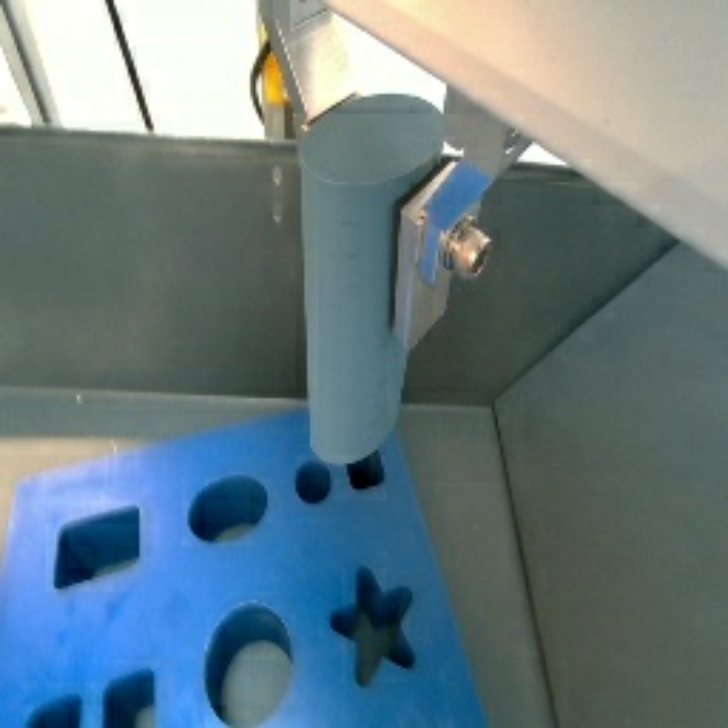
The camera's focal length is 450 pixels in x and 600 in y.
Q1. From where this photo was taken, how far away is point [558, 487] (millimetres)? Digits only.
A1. 301

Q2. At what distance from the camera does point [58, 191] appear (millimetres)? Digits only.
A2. 284

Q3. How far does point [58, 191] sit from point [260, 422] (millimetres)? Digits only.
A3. 172

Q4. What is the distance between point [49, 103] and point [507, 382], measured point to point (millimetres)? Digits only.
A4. 395

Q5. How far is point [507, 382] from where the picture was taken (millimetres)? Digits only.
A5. 359

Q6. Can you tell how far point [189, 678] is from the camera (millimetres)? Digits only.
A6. 213

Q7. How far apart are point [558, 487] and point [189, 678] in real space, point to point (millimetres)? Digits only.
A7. 242

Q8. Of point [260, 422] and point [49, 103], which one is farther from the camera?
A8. point [49, 103]

